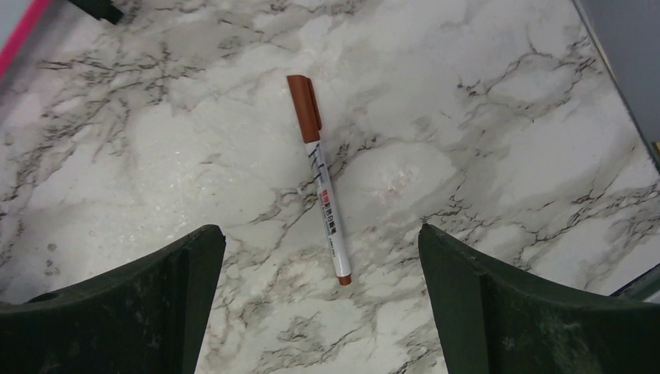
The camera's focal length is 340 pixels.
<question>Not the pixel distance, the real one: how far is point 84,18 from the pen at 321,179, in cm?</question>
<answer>17.0 cm</answer>
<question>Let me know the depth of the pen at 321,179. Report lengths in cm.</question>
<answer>21.6 cm</answer>
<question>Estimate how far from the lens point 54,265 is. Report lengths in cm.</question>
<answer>22.5 cm</answer>
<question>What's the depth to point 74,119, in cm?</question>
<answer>20.9 cm</answer>
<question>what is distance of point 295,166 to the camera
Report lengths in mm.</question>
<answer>223 mm</answer>
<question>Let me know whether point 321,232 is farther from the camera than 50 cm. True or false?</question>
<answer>False</answer>
